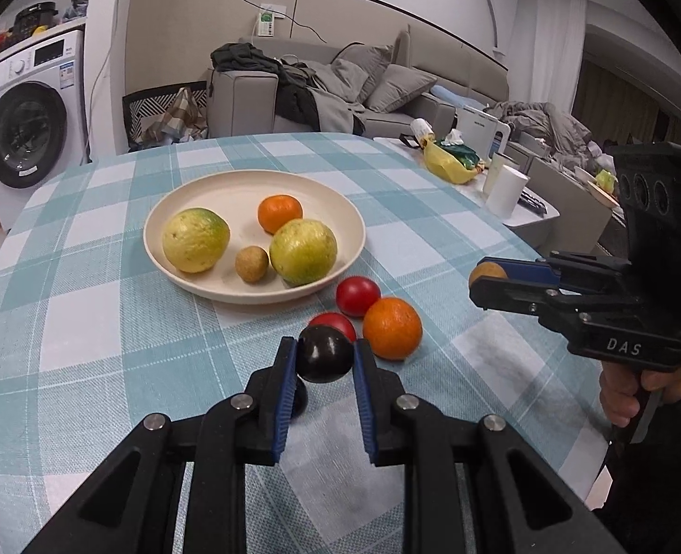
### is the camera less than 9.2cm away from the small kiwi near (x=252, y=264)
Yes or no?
No

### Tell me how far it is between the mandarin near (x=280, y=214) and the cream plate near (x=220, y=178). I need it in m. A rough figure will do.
0.11m

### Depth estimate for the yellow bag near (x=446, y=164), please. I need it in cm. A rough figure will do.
72cm

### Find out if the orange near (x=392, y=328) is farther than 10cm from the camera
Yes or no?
Yes

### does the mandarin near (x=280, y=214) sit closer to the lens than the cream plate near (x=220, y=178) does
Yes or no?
Yes

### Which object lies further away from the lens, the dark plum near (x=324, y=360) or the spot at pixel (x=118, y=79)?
The spot at pixel (x=118, y=79)

